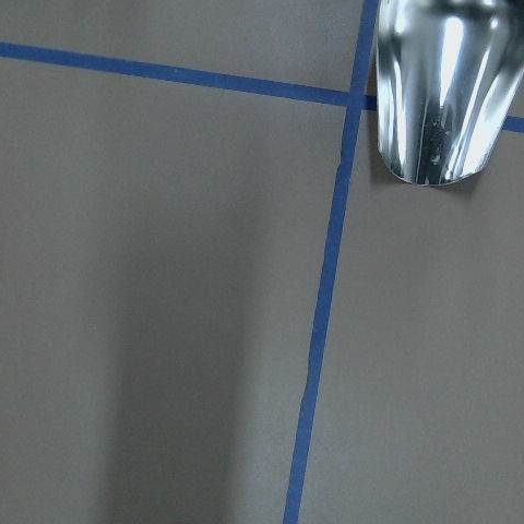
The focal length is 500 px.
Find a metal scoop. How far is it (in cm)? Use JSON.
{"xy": [424, 48], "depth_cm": 30.7}
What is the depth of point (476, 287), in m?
0.339
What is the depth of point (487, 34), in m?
0.301
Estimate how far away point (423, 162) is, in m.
0.320
